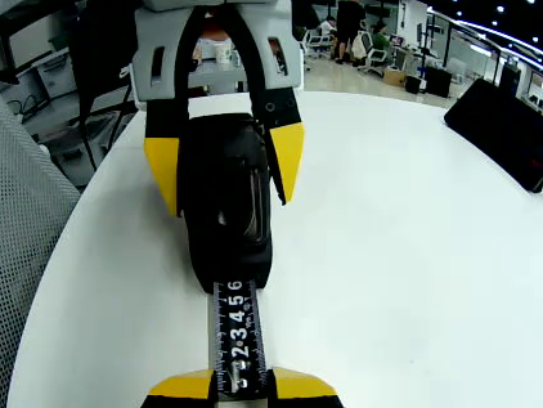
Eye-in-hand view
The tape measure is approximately 22mm in width.
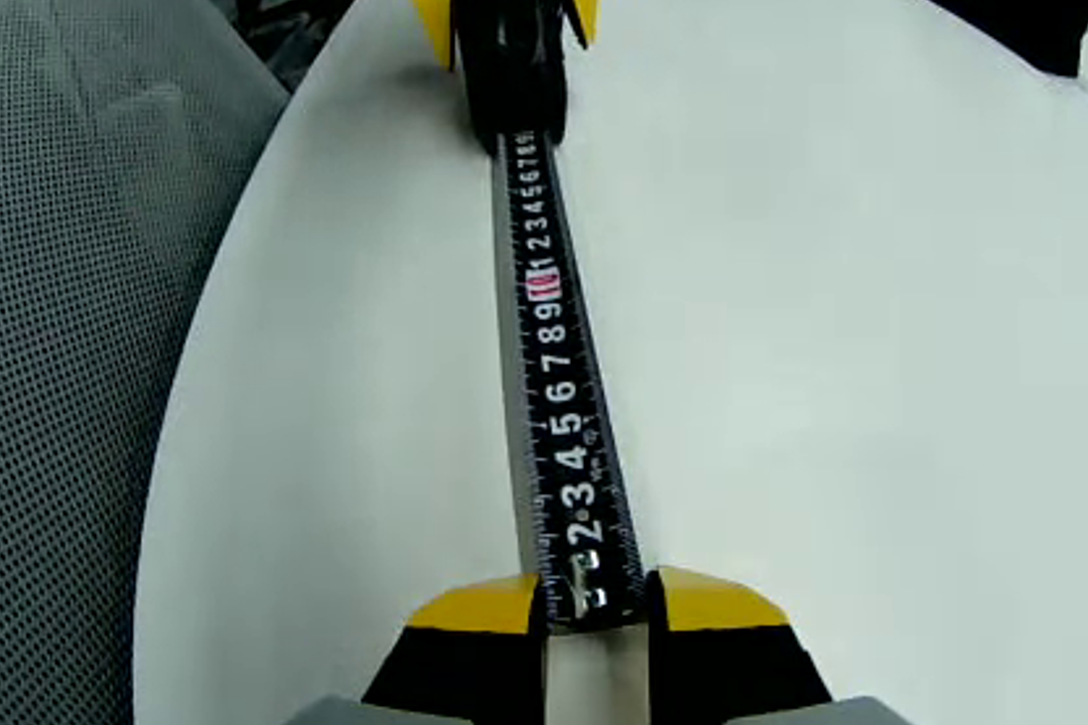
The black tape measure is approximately 25mm in width.
